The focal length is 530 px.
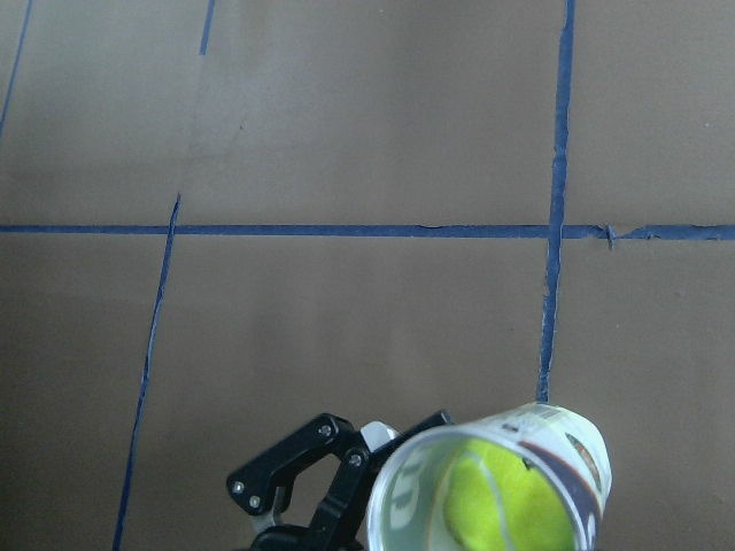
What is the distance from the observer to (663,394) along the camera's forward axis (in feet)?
1.123

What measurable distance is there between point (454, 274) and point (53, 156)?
58.9 cm

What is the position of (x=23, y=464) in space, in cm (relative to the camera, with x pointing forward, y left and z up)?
(63.0, 41.1, -22.7)

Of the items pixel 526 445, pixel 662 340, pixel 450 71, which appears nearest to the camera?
pixel 526 445

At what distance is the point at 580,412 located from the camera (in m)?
0.363

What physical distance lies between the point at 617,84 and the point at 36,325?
0.690m

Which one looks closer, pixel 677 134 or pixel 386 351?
pixel 677 134

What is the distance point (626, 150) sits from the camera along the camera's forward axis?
1.238 feet

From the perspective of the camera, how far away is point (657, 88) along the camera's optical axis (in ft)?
1.229

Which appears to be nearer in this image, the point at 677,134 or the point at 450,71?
the point at 677,134

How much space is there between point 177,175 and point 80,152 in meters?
0.188

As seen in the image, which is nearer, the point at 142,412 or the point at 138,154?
the point at 142,412

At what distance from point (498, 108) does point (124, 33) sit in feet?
1.708

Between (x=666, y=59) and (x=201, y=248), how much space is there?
44.3cm

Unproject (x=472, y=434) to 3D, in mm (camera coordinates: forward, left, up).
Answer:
(211, -41, -64)

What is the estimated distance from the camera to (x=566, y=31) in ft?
1.352

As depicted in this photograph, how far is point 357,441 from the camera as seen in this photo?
9.05 inches

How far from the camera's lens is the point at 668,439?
0.337 m

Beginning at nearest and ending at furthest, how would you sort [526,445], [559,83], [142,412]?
[526,445]
[559,83]
[142,412]

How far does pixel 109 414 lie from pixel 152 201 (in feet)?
0.786

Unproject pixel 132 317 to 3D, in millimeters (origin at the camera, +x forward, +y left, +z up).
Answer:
(585, 260, -48)

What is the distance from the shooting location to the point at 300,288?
488 mm

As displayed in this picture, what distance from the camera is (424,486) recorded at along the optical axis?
226 mm
